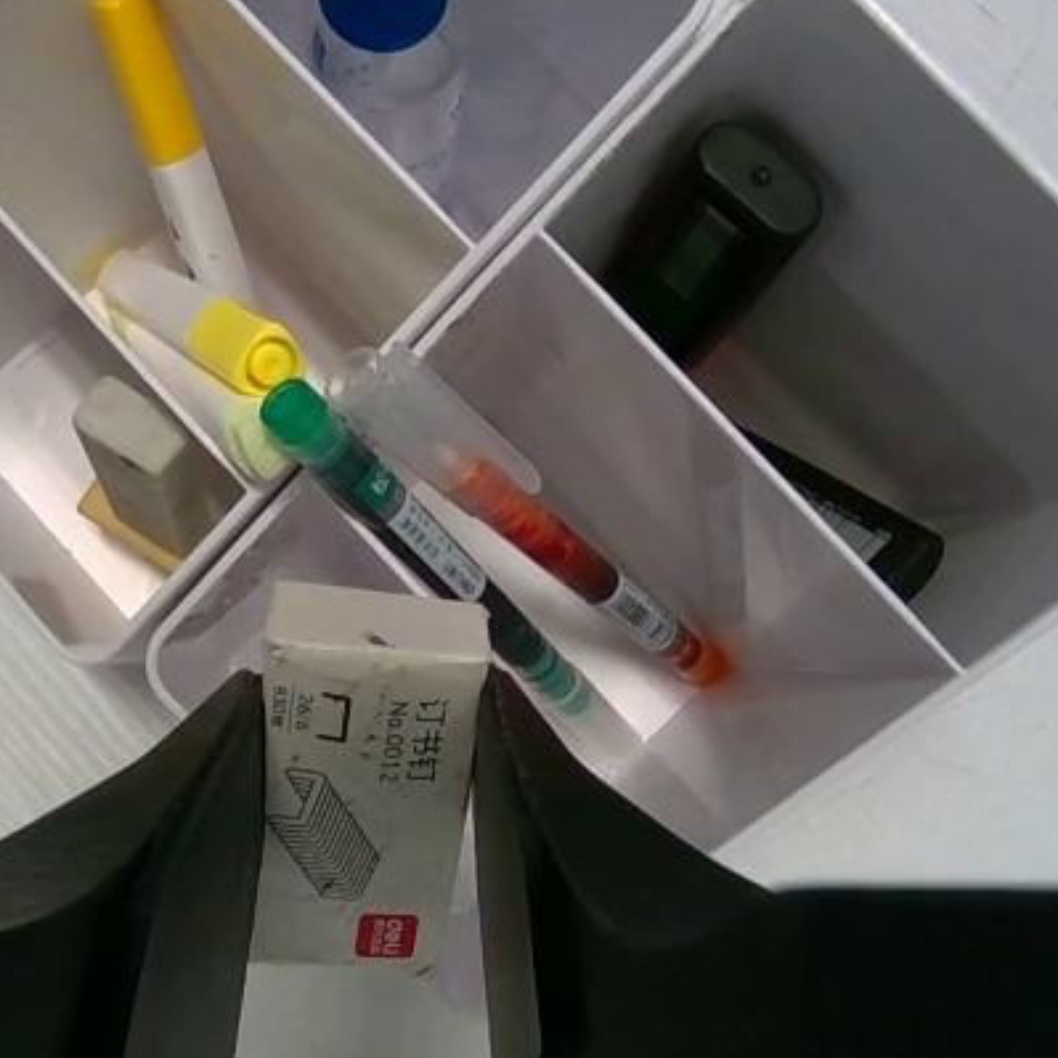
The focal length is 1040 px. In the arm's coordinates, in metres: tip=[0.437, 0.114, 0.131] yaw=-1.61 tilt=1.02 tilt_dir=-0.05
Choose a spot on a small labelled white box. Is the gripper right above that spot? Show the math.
Small labelled white box: pixel (372, 672)
Going straight down, the gripper lands at: (373, 695)
Error right in the image ≈ 0.000 m
Error up in the image ≈ 0.003 m
Image right, in the arm's axes = (cos(yaw), sin(yaw)) = (cos(-1.61), sin(-1.61)) = (-0.039, -0.999)
Image up, in the arm's axes = (-sin(yaw), cos(yaw)) = (0.999, -0.039)
Move = error right × image right + error up × image up = 0.000 × (-0.039, -0.999) + 0.003 × (0.999, -0.039) = (0.003, 0.000) m
Target = tip + move = (0.437, 0.114) + (0.003, 0.000) = (0.440, 0.114) m
Length of the move = √(0.003² + 0.000²) = 0.003 m
Lined up (within 0.02 m)? 0.003 < 0.02, so yes
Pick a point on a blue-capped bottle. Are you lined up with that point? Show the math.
Blue-capped bottle: pixel (391, 33)
Going straight down, the gripper lands at: (373, 695)
Error right in the image ≈ 0.002 m
Error up in the image ≈ 0.114 m
Image right, in the arm's axes = (cos(yaw), sin(yaw)) = (cos(-1.61), sin(-1.61)) = (-0.039, -0.999)
Image up, in the arm's axes = (-sin(yaw), cos(yaw)) = (0.999, -0.039)
Move = error right × image right + error up × image up = 0.002 × (-0.039, -0.999) + 0.114 × (0.999, -0.039) = (0.114, -0.006) m
Target = tip + move = (0.437, 0.114) + (0.114, -0.006) = (0.551, 0.108) m
Length of the move = √(0.114² + (-0.006)²) = 0.114 m
Lined up (within 0.02 m)? 0.114 ≥ 0.02, so no
